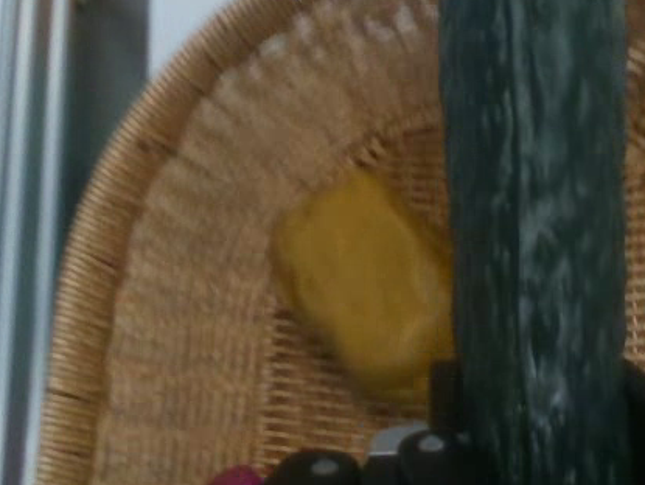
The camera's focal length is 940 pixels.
The camera sees the basket at pixel (132,271) at a depth of 36.5 centimetres.
Of the cucumber at pixel (530,190) and the spot at (132,188), the shallower in depth is the cucumber at pixel (530,190).
The camera sees the spot at (132,177) at a depth of 36.3 centimetres.
In the depth comparison of the spot at (84,381) and the spot at (439,476), the closer one is the spot at (439,476).
Measured from the camera, the spot at (289,190) is 38.6 centimetres away.
